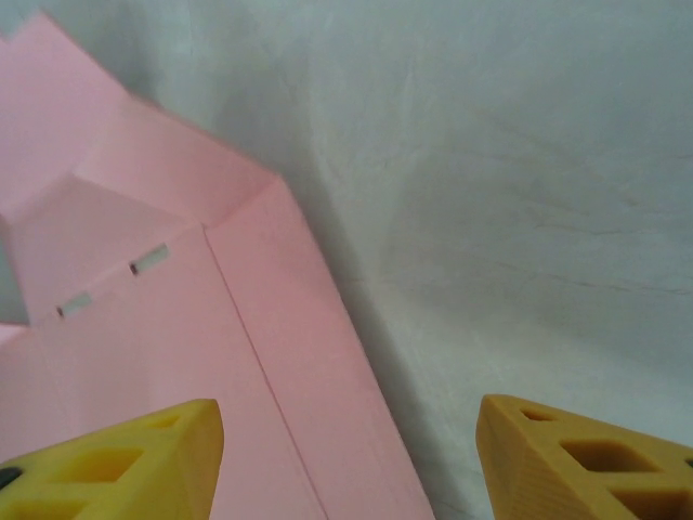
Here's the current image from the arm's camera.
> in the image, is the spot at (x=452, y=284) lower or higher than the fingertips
higher
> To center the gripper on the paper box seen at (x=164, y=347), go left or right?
left
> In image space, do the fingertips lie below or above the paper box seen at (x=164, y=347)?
below
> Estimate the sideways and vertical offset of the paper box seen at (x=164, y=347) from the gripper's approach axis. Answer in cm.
6.9 to the left and 2.8 down
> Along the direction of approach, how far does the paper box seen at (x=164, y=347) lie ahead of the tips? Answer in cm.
6.2
